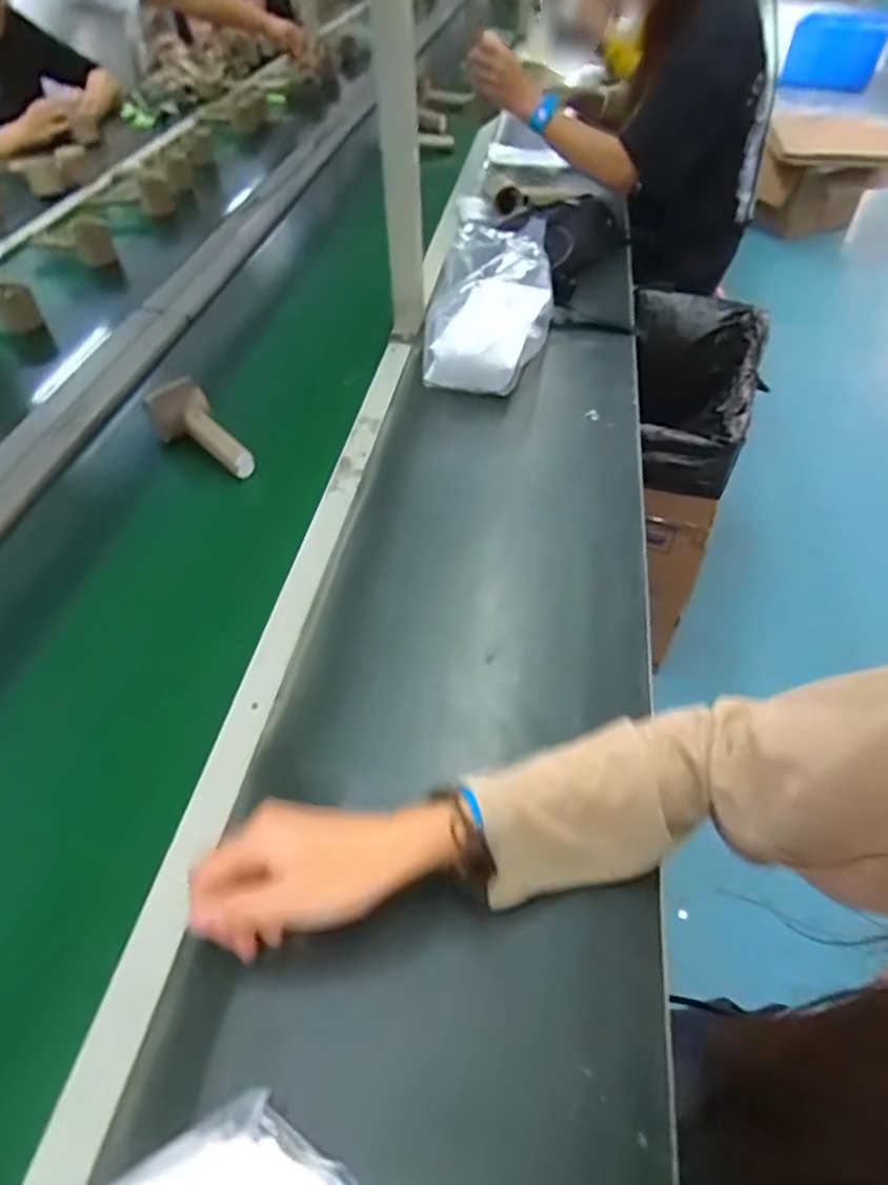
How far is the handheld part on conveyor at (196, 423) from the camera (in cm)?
74.1
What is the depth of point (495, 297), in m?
0.86
